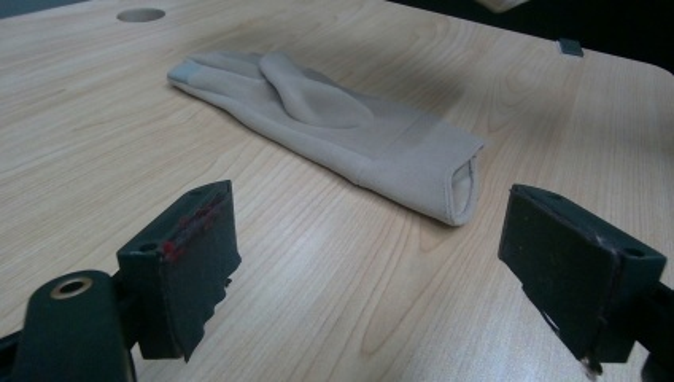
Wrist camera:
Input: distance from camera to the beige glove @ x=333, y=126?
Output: Depth: 23.8 cm.
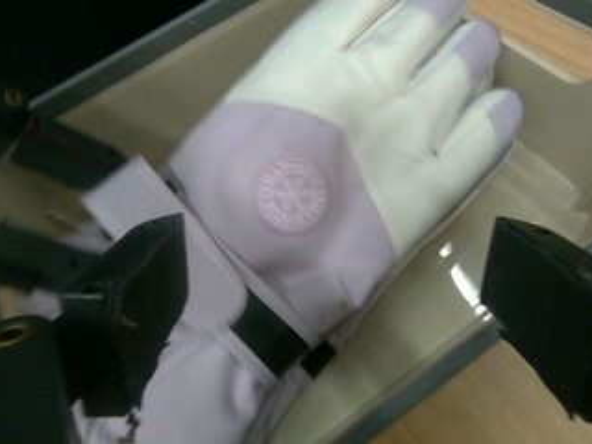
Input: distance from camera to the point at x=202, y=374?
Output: Depth: 13.7 cm.
